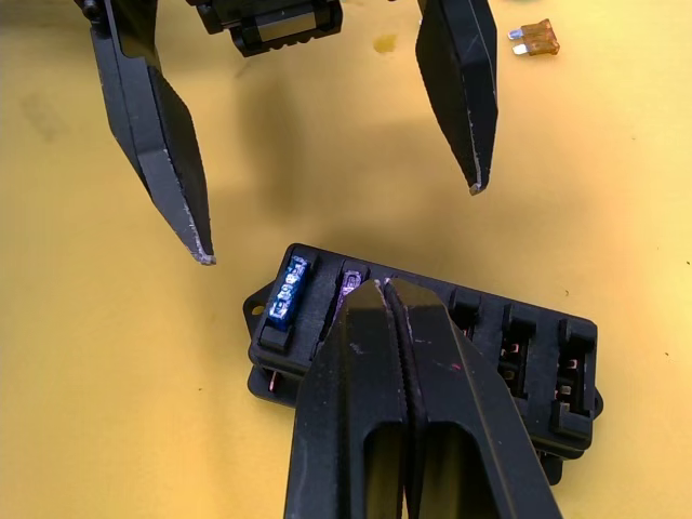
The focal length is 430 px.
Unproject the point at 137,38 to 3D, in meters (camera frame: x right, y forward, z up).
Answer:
(-0.058, 0.115, 0.060)

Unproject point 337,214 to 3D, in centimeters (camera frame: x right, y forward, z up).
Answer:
(-0.4, 15.6, 1.6)

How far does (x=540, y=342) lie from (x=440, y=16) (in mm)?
91

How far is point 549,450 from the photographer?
110 mm

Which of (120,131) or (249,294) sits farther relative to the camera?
(249,294)

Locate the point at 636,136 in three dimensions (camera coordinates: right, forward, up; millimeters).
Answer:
(116, 171, 50)

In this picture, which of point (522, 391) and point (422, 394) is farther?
point (522, 391)

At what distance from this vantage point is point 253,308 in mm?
135

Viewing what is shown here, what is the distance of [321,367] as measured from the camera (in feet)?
0.226

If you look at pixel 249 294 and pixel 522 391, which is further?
pixel 249 294

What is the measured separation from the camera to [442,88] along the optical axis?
0.122m

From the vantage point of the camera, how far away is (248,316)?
0.133 meters

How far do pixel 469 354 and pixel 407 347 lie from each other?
0.010 metres

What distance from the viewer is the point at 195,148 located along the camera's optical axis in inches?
4.76

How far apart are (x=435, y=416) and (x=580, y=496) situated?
0.096m

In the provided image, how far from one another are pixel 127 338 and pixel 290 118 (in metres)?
0.102

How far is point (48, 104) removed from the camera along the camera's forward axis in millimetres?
176

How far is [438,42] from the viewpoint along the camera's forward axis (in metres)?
0.118

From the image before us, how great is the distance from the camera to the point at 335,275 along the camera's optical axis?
0.124 metres

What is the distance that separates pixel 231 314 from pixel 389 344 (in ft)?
0.279

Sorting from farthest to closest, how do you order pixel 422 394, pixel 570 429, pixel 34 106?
pixel 34 106 → pixel 570 429 → pixel 422 394

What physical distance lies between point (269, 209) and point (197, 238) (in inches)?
2.02

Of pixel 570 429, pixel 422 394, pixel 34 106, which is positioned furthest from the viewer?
pixel 34 106
